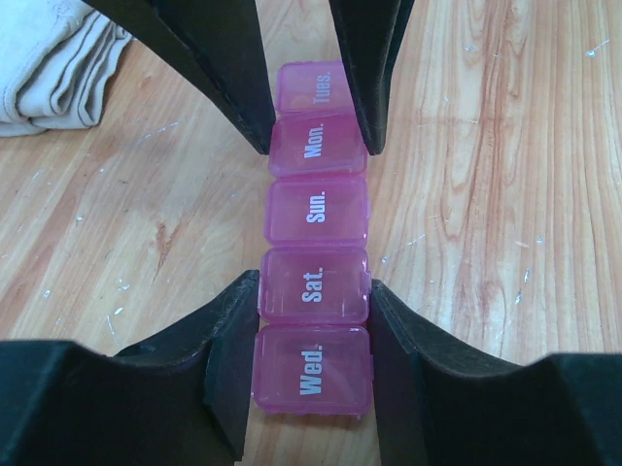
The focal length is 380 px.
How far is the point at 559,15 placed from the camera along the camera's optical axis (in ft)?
0.666

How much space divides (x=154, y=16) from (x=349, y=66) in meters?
0.051

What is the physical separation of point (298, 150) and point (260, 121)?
0.018 metres

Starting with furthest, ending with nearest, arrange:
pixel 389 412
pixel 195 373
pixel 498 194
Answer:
pixel 498 194
pixel 389 412
pixel 195 373

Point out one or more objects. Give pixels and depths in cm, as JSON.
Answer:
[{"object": "containers", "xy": [316, 209], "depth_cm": 14.3}]

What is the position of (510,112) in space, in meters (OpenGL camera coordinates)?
(0.094, 0.060, -0.182)

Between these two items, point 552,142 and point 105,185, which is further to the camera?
point 105,185

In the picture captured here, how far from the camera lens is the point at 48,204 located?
199mm

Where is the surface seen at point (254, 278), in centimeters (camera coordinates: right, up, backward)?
(-2.3, -1.5, -13.7)

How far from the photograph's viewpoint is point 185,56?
0.347 feet

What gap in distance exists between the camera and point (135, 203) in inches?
7.53

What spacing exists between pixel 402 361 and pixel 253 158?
137 millimetres

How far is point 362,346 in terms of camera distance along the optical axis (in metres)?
0.124

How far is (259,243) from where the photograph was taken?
0.564 feet

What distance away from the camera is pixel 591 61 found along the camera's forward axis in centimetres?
18.7

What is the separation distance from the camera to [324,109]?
6.16 inches

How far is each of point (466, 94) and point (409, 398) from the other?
0.163m
